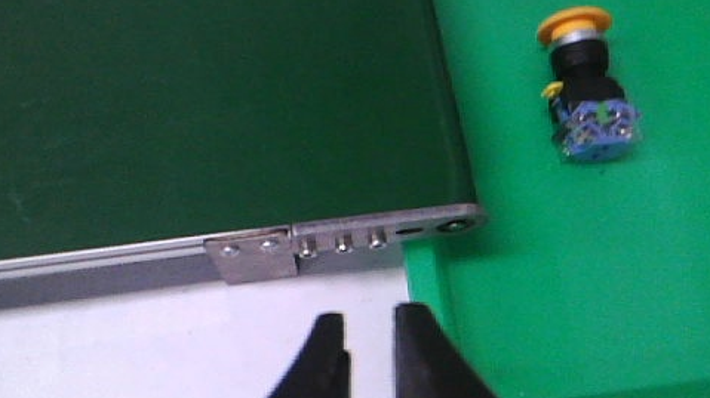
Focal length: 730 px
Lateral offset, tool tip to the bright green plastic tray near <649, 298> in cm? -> right: 13 cm
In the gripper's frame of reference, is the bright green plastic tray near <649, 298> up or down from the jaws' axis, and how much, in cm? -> down: 11 cm
